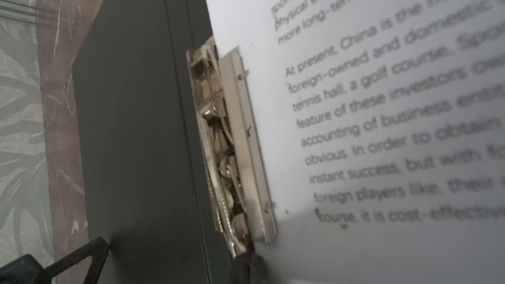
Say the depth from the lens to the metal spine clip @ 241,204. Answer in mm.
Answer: Approximately 97mm.
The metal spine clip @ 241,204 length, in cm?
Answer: Approximately 8.5cm.
